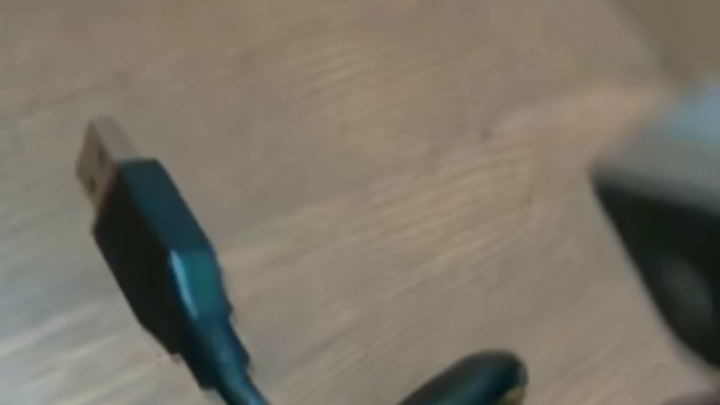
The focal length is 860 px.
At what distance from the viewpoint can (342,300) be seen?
503 mm

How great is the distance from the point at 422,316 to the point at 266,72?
0.602 feet

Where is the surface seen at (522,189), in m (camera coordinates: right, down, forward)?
(0.111, -0.009, 0.639)

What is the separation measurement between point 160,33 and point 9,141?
0.13 m

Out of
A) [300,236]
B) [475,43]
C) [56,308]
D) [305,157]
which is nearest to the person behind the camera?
[56,308]

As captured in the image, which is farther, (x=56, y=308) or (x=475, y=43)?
(x=475, y=43)

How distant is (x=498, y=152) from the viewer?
646mm

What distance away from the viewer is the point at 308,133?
553mm

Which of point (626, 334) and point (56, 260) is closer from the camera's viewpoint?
point (56, 260)

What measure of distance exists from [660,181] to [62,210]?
0.36 metres

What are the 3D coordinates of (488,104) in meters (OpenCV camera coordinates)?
(0.091, -0.071, 0.667)

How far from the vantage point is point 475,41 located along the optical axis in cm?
69.8

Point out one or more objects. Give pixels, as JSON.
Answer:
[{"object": "free USB plug", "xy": [144, 223]}]

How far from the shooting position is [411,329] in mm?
522

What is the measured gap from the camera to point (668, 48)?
0.82 meters

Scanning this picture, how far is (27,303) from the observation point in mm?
397

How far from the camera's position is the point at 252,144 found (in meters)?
0.53

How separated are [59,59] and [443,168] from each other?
10.48 inches
